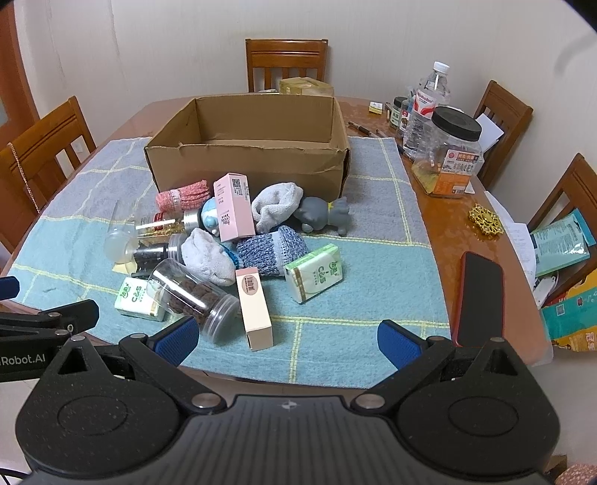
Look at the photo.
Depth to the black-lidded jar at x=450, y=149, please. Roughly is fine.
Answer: 37 cm.
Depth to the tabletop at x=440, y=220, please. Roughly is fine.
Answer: 41 cm.
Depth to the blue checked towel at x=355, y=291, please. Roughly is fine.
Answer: 32 cm.
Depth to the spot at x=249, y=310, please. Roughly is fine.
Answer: 26 cm.
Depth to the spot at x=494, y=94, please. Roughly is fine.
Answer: 91 cm.
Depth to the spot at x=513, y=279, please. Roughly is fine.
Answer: 33 cm.
